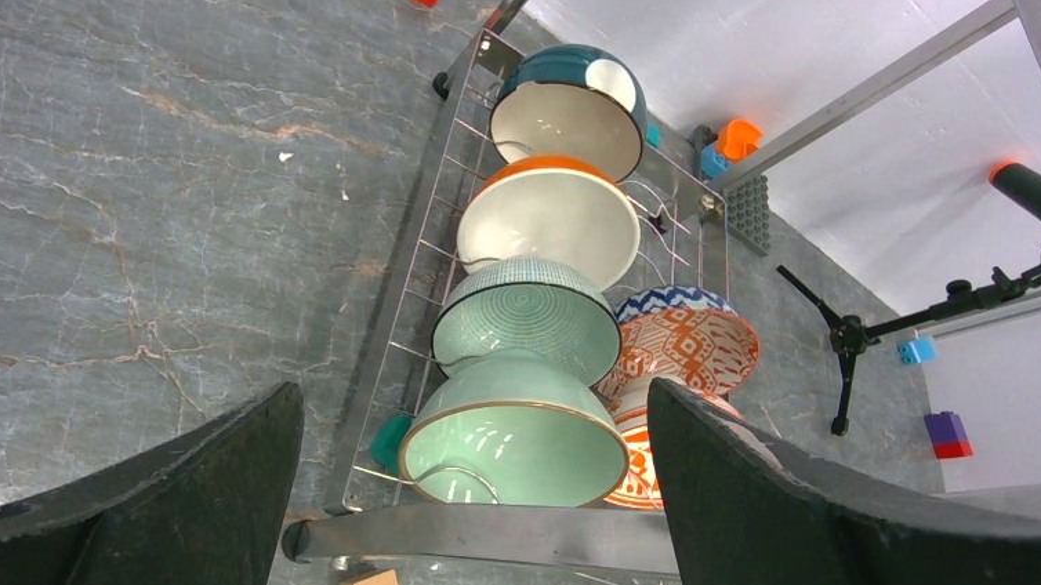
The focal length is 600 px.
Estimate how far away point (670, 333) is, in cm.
39.6
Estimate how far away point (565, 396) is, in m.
0.282
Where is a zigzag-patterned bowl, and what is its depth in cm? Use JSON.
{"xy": [667, 297], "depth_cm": 39.3}
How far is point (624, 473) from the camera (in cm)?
31.2
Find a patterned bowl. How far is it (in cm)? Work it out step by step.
Position in the image: (529, 305)
Edges: (441, 312), (616, 324)
Size in the image = √((616 - 441)² + (324 - 312)²) = 175 px
Actual size ≈ 9.8 cm
Distance = focal length · actual size / size in the image = 600 · 9.8 / 175 = 33.6 cm
